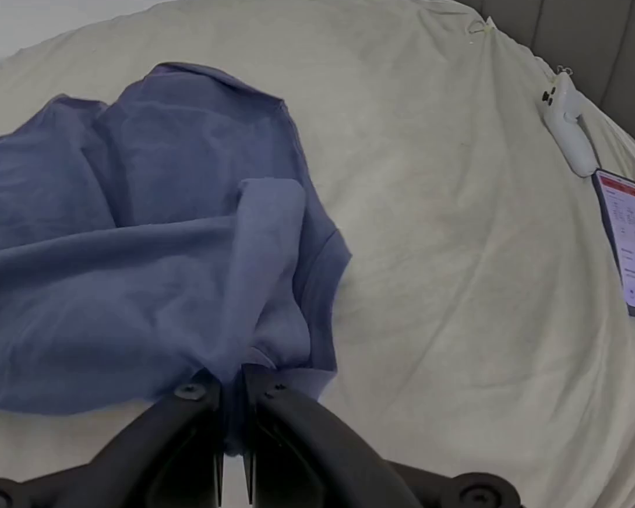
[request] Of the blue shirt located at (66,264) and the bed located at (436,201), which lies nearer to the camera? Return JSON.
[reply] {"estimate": "blue shirt"}
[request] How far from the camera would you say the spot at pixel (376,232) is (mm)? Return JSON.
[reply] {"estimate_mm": 225}
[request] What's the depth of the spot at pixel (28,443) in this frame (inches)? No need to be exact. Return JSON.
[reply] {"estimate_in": 5}
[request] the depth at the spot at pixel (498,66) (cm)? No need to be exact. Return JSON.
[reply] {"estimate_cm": 37}
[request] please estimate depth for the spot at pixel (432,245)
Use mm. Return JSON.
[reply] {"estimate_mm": 221}
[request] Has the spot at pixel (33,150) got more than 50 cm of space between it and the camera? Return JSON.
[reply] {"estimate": false}
